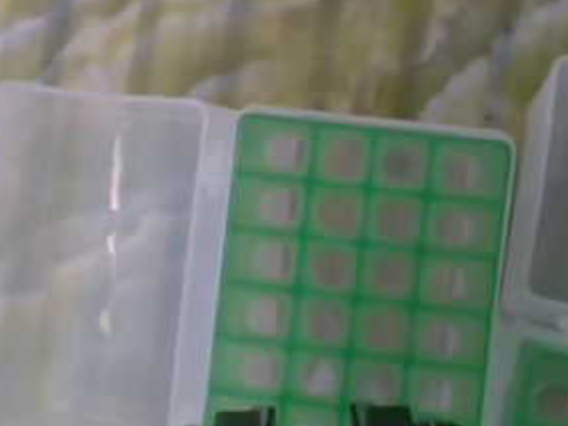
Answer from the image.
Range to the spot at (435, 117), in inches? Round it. Around 16 in
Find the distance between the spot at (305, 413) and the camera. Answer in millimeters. Around 275 mm
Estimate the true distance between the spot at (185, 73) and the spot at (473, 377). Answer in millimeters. Around 201 mm
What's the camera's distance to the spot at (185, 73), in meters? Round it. Around 0.40 m
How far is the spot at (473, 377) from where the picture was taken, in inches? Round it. Around 11 in
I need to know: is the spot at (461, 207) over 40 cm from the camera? No
